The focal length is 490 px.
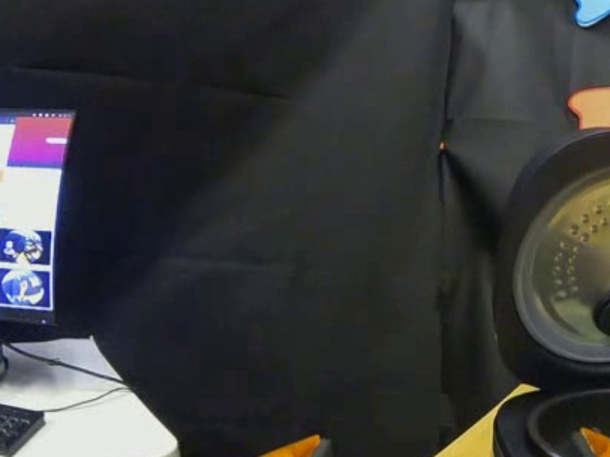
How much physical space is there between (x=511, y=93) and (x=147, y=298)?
0.827 m

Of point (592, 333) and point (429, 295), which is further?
point (429, 295)

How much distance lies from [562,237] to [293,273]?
0.609 m

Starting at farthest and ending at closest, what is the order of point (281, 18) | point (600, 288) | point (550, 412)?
point (281, 18)
point (600, 288)
point (550, 412)

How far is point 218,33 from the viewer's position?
2.545ft

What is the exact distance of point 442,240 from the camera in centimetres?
95.0

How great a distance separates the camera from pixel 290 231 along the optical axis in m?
0.873

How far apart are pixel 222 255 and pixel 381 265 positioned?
0.305 metres

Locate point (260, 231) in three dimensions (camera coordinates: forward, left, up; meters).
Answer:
(0.860, 0.082, -0.006)

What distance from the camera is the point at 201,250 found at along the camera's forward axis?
82.5 centimetres

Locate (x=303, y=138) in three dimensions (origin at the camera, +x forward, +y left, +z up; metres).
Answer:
(0.874, 0.008, 0.188)

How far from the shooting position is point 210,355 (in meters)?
0.826

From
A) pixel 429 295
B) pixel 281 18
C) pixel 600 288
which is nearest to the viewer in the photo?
pixel 600 288

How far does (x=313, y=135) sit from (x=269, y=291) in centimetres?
33.4

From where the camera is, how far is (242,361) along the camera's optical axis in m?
0.845

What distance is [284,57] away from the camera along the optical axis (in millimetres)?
843

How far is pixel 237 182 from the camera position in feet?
2.765

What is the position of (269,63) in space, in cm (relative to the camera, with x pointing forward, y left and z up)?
(83.2, 8.3, 33.9)

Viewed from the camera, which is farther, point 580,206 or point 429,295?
point 429,295

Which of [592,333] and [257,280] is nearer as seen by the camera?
[592,333]

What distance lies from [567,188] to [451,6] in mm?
934

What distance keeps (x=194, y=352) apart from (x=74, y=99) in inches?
20.49

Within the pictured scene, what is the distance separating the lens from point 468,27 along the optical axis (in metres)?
0.967
